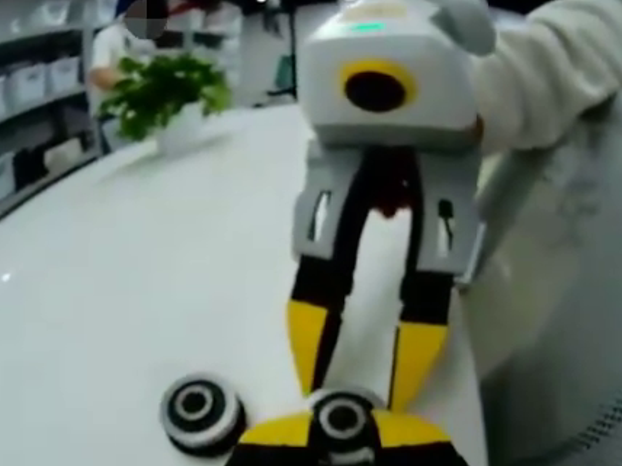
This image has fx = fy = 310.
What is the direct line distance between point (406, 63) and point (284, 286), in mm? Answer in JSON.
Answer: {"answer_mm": 179}
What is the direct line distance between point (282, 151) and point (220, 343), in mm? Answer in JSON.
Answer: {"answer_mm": 509}
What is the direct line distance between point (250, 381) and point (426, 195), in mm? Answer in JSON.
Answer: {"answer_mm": 134}
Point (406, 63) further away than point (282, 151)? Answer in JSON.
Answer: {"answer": false}
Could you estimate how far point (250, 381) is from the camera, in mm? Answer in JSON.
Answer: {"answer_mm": 157}
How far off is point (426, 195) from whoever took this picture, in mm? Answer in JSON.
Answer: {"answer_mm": 131}
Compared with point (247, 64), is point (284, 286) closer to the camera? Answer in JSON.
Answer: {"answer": true}
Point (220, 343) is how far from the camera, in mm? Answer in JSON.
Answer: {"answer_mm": 184}
